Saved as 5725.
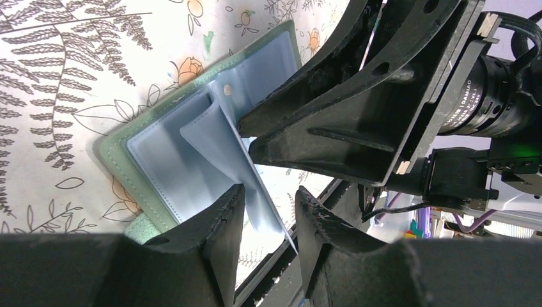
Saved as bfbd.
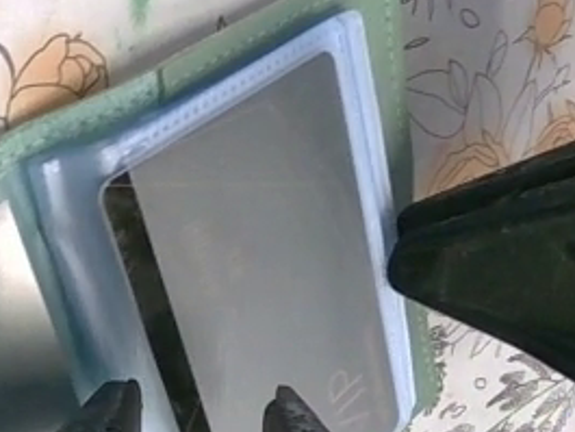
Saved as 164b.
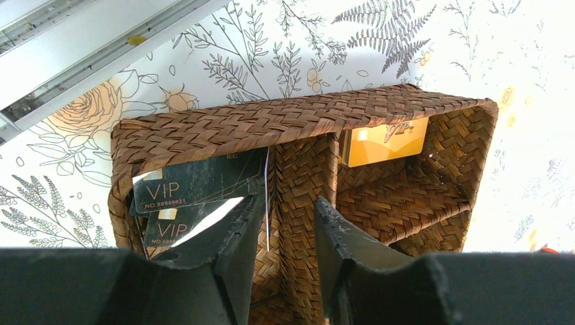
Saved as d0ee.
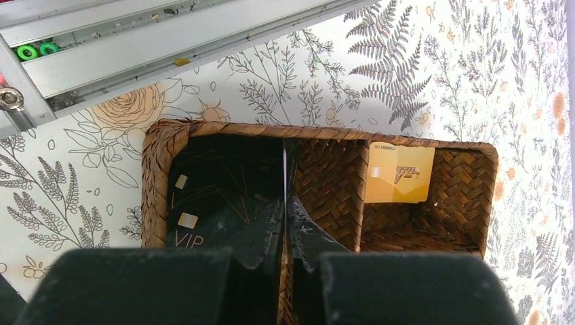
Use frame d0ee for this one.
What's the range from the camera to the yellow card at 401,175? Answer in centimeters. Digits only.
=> 25.8
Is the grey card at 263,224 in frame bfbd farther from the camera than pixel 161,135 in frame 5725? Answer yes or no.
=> yes
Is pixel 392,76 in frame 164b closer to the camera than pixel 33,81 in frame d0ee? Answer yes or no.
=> no
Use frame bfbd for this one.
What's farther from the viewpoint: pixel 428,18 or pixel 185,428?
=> pixel 428,18
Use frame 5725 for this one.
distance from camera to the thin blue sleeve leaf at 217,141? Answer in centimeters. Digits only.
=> 15.4
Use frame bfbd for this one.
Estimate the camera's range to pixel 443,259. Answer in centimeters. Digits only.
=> 17.9
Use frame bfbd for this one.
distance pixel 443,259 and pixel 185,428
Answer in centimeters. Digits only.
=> 5.9
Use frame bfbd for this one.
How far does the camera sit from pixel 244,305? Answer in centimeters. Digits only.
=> 16.2
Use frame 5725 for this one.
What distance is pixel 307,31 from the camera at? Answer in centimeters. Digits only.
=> 23.4
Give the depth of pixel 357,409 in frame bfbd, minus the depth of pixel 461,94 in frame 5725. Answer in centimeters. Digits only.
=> 3.4
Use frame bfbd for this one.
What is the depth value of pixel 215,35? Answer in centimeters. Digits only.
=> 15.7
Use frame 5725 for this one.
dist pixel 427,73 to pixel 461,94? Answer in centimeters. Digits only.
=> 4.3
